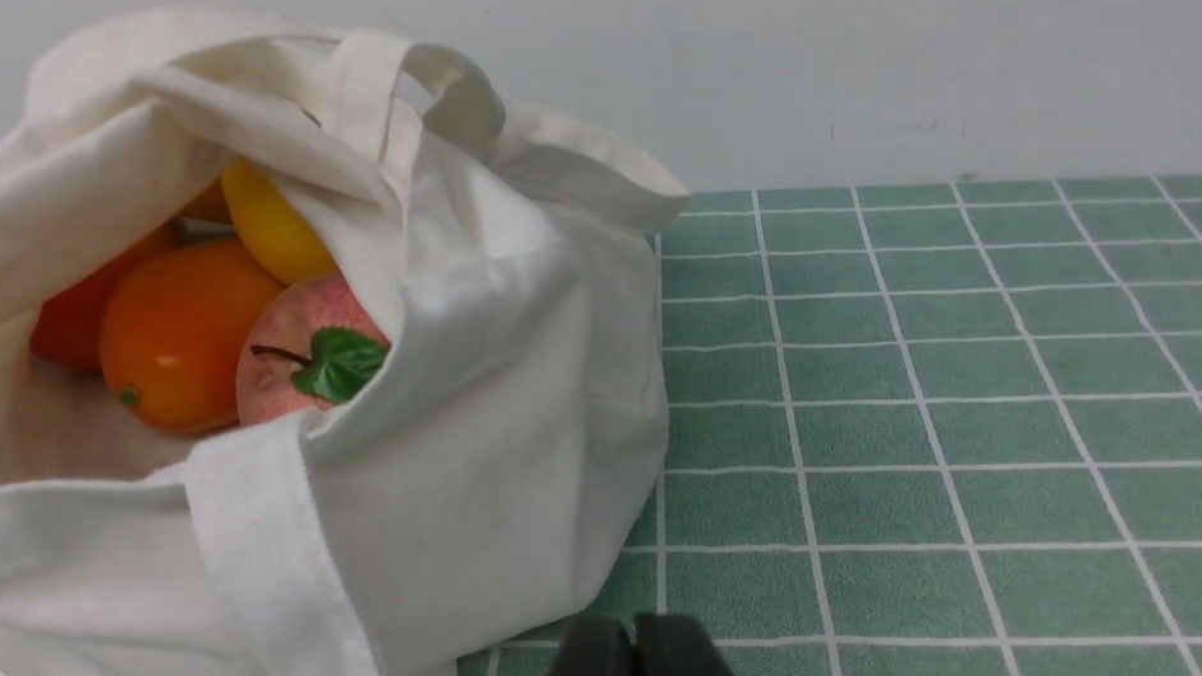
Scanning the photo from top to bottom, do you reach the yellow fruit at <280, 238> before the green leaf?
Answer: yes
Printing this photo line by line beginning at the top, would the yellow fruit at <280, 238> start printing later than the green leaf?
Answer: no
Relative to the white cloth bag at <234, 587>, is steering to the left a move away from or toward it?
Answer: toward
